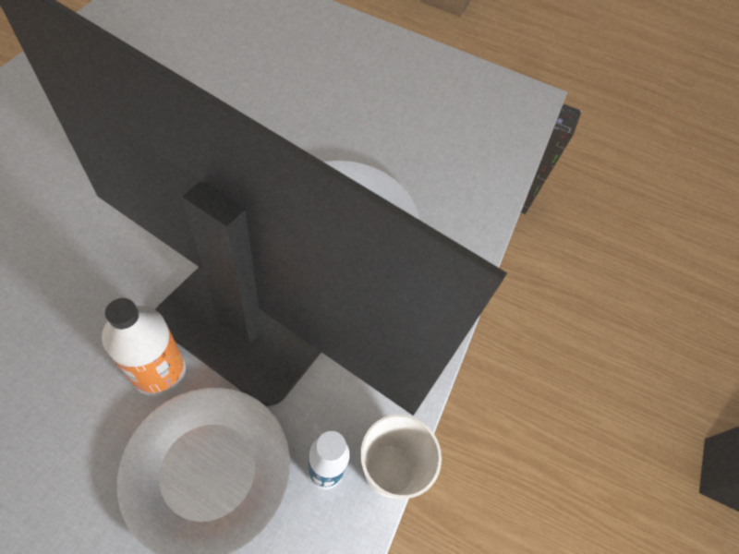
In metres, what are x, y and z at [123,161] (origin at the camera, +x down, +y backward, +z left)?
(-0.129, -0.588, 0.273)

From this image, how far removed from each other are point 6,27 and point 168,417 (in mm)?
2403

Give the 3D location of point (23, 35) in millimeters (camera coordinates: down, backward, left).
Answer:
(-232, -510, 333)

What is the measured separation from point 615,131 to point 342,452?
7.536 ft

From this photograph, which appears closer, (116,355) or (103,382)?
(116,355)

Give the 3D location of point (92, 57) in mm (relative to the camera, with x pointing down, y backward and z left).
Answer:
(-191, -462, 241)

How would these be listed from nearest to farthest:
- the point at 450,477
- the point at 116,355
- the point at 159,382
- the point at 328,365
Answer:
the point at 116,355 → the point at 159,382 → the point at 328,365 → the point at 450,477

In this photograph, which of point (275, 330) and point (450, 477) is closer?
point (275, 330)

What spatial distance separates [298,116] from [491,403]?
3.603 feet

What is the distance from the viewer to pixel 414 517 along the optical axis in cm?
145.7

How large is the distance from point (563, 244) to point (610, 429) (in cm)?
69.6

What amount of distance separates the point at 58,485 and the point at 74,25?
494 mm

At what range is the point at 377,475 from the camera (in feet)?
2.144

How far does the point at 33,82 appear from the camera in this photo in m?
0.924

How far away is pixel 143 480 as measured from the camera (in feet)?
2.016

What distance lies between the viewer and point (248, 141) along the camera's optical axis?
413 mm

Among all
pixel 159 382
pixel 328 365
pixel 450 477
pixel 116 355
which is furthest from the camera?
pixel 450 477

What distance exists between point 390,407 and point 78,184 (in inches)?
23.25

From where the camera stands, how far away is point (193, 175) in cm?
51.2

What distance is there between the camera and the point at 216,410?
2.181 feet

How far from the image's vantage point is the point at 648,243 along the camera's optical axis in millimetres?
2055

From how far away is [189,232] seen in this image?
24.60 inches
